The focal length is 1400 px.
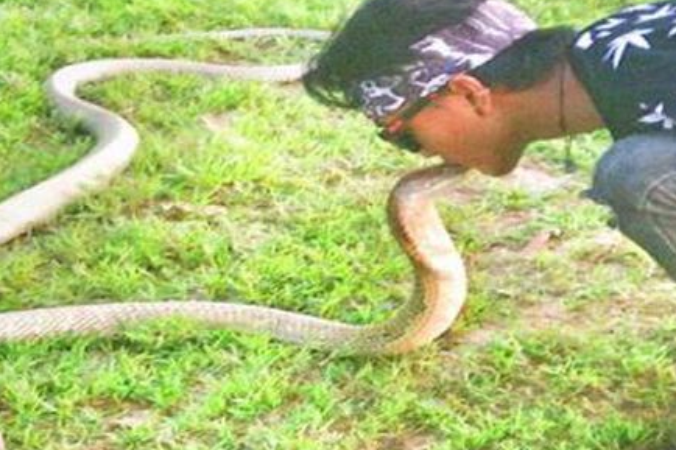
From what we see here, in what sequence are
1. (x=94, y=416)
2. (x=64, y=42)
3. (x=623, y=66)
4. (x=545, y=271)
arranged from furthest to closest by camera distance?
(x=64, y=42), (x=545, y=271), (x=94, y=416), (x=623, y=66)

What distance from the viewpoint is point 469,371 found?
3.14m

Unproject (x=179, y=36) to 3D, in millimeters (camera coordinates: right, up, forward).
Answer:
(-624, 746, 5583)

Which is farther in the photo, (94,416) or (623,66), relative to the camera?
(94,416)

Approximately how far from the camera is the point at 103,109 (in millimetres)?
4738

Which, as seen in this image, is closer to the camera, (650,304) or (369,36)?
(369,36)

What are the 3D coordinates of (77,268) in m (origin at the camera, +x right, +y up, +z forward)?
(-0.68, -0.11, 3.72)

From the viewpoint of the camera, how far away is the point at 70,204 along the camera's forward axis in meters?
4.12

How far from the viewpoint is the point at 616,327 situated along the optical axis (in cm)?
336

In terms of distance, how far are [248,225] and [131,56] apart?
170 centimetres

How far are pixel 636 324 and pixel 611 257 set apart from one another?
1.35ft

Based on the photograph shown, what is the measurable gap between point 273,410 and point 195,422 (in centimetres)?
18

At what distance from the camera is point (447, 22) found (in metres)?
2.52

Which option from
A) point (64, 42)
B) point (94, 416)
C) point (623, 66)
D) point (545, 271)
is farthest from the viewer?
point (64, 42)

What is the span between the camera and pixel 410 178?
294 centimetres

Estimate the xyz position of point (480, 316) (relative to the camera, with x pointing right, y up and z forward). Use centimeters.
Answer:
(35, -23, 341)

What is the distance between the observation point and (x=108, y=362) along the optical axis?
323 cm

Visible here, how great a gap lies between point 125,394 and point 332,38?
3.05 ft

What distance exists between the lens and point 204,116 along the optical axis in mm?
4802

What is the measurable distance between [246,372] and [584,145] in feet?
5.92

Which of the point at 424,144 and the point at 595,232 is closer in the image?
the point at 424,144

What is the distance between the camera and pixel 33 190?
13.4 ft

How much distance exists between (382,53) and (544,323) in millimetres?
1101
